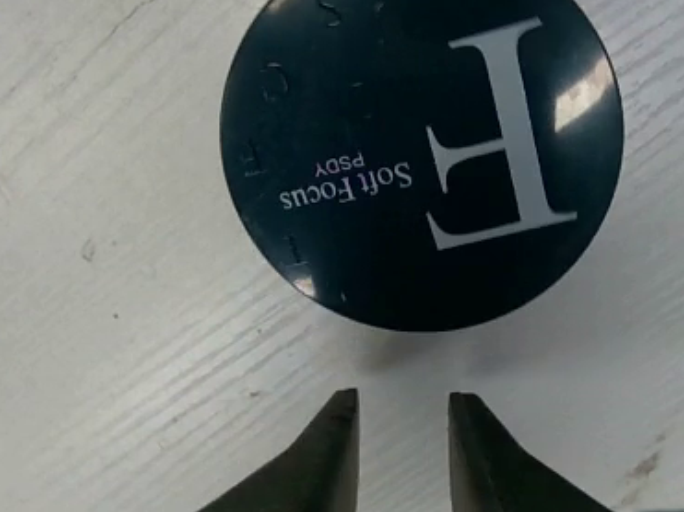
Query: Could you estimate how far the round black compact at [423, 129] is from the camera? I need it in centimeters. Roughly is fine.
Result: 12 centimeters.
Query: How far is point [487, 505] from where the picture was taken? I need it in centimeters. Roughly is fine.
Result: 8 centimeters.
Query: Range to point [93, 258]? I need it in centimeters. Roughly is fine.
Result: 16 centimeters.
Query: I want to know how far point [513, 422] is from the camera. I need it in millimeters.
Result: 158 millimeters.
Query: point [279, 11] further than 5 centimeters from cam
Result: Yes.
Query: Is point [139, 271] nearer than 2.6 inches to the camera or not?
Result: No.
